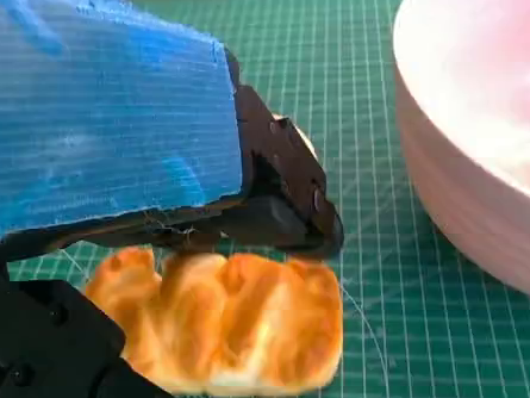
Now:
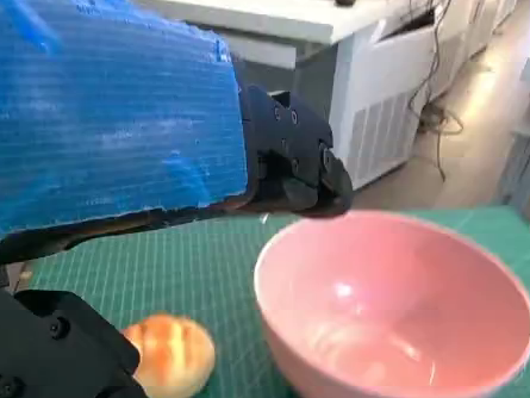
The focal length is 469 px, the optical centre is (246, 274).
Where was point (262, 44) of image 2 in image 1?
out of view
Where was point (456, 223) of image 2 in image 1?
out of view
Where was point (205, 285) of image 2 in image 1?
[317, 80]
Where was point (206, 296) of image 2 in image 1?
[317, 94]
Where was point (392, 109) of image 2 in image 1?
out of view
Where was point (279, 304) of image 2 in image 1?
[431, 89]
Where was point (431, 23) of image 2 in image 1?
out of view
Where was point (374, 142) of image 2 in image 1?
out of view
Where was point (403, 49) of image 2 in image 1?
out of view
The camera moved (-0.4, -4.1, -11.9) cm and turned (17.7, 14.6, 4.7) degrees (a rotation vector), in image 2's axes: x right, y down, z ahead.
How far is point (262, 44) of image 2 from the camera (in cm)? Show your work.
In image 1: out of view, so can't triangulate
Depth ≈ 131.0 cm
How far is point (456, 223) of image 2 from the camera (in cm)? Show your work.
In image 1: out of view, so can't triangulate
Depth ≈ 57.4 cm
